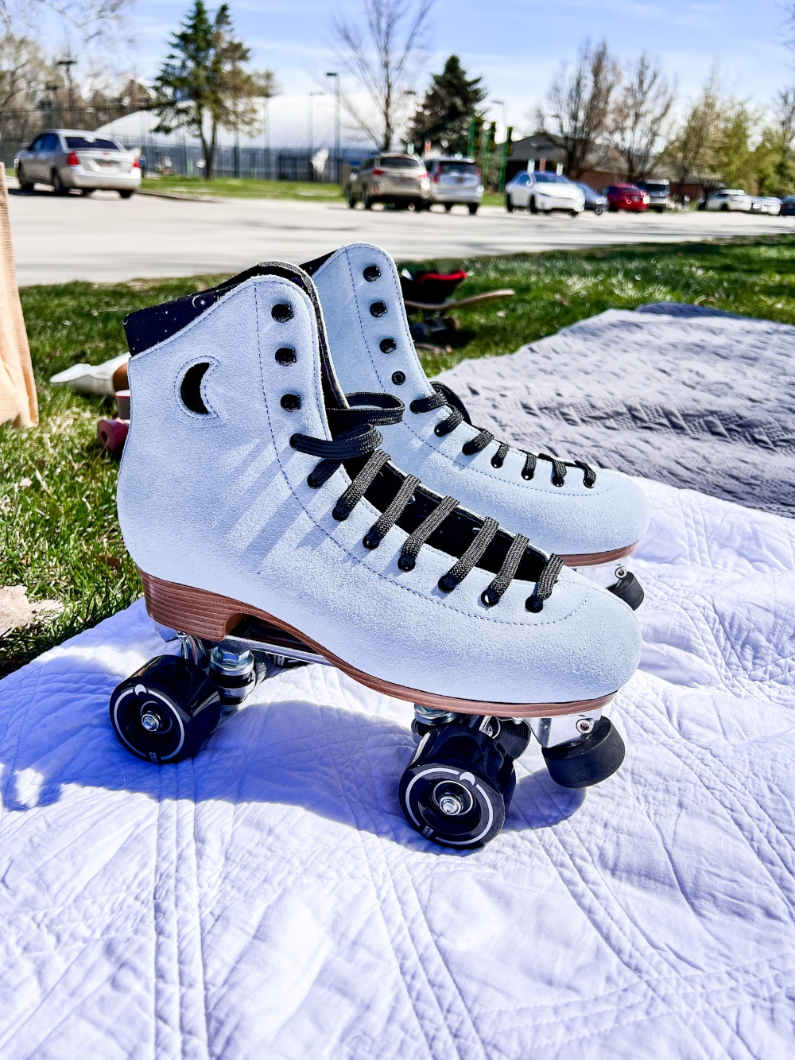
> Teleop here, how wide is the suede upper at <308, 556> so I can set the jaws? A rough figure will do.
~8 centimeters
> Quick one: depth of the suede upper at <308, 556>? A rough figure will do.
~62 centimeters
> How far is the wooden sole at <227, 614> from where the picture was taken? A rough figure will do.
~65 centimeters
